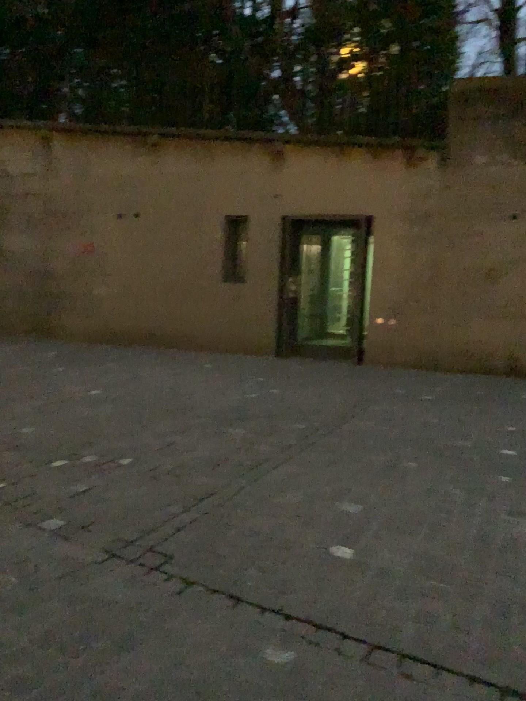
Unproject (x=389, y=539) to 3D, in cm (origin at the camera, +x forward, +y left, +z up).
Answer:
(273, -59, -92)

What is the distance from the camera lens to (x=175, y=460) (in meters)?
3.72

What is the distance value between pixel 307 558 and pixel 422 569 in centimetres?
49

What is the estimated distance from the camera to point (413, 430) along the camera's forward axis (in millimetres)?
4434

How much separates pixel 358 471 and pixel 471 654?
5.43ft

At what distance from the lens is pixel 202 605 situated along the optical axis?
2.16 metres

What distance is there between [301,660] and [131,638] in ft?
1.84

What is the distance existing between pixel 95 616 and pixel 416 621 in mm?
1143

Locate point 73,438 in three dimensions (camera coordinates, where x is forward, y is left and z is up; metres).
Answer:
(4.09, 1.31, -0.67)

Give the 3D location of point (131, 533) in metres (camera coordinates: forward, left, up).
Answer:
(2.70, 0.60, -0.88)

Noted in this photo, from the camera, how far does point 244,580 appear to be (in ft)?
7.71

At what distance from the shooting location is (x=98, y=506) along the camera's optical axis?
2973 mm

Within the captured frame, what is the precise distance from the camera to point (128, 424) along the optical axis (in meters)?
4.47

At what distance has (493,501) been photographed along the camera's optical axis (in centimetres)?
321

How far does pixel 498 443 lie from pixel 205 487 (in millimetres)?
2202

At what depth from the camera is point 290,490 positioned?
328 centimetres

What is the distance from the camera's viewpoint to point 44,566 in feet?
7.75
